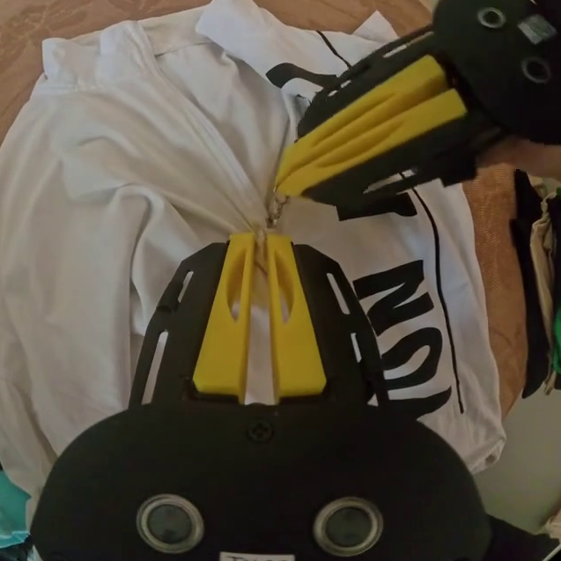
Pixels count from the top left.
Give me the depth of the spot at pixel x=299, y=310. (in cm)
=> 8.7
From this vantage point, how far off is the spot at pixel x=177, y=448? (in cm)
=> 4.7
The spot at pixel x=210, y=158 is how far from the camera? (in cm)
=> 16.5
Which lies at a shorter distance from the camera: the spot at pixel x=181, y=412 or the spot at pixel x=264, y=189?
=> spot at pixel x=181, y=412
Would you say the spot at pixel x=190, y=92 sits under 8 cm away from the camera? Reply YES or NO.
=> NO.
